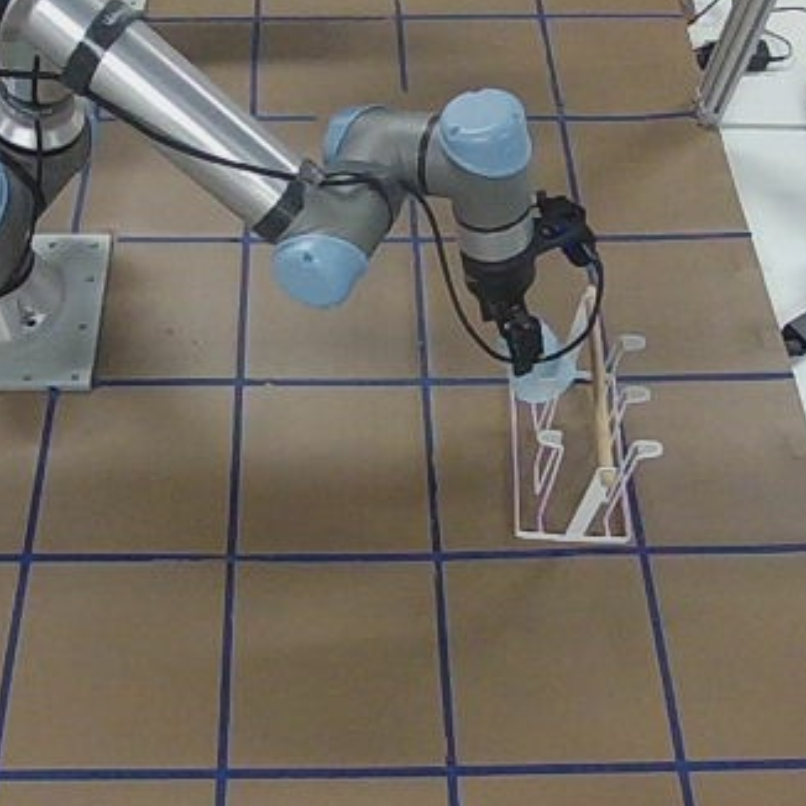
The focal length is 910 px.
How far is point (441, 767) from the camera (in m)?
0.947
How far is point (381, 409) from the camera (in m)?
1.158
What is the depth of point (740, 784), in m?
0.932
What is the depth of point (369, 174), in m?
0.810
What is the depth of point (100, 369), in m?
1.187
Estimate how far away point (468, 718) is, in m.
0.972
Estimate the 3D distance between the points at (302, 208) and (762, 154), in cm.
104.3
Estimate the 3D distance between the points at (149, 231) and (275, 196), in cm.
58.4
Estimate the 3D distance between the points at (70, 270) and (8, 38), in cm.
53.2
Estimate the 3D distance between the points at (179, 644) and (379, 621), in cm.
22.5
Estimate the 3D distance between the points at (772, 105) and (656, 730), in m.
1.109
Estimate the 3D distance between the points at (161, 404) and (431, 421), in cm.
34.3
